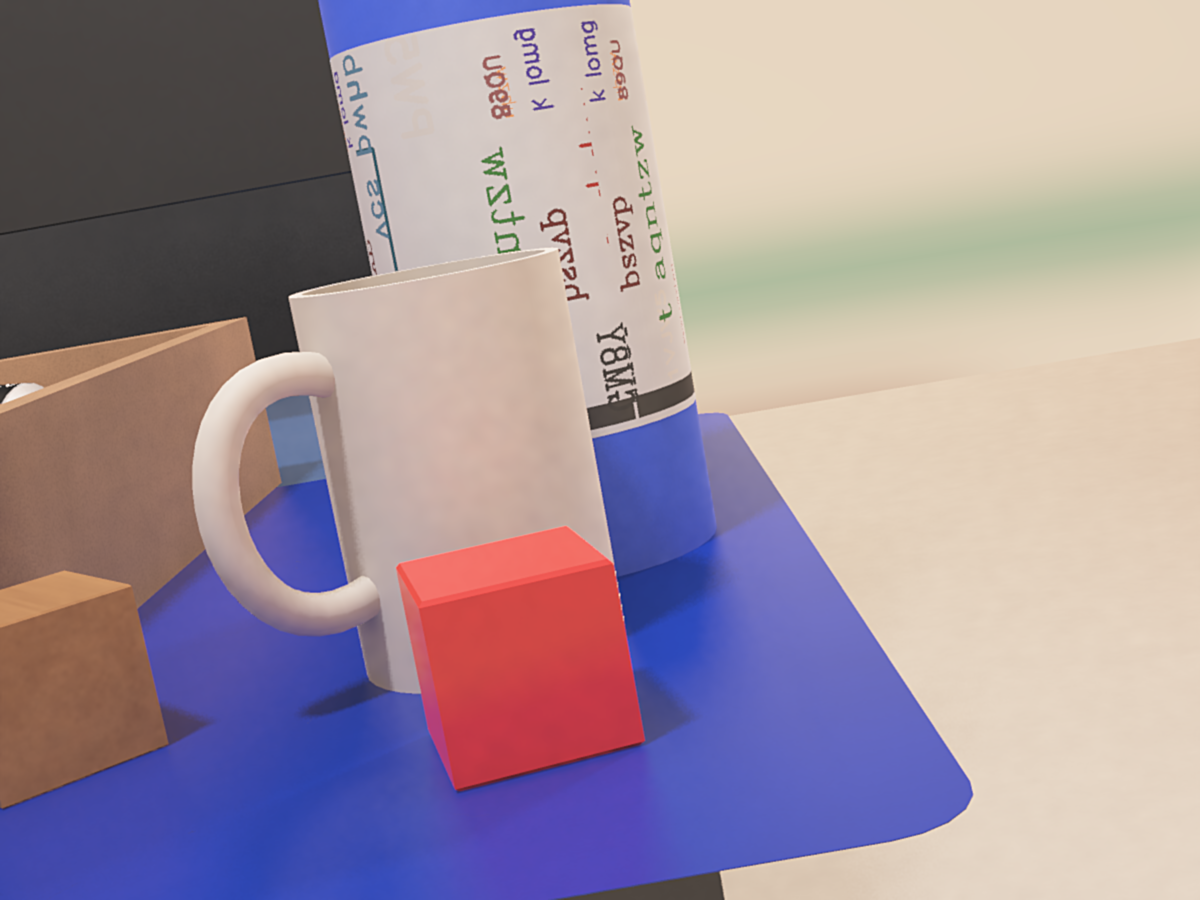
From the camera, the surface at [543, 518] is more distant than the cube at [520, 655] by 2.4 inches.
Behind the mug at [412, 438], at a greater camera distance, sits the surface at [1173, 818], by 55.6 inches.
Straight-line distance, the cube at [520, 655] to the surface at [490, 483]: 2.5 inches.
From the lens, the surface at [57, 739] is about 13.7 inches away.
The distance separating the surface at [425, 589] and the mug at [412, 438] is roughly 2.3 inches.
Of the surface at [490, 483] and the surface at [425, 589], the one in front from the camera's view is the surface at [425, 589].
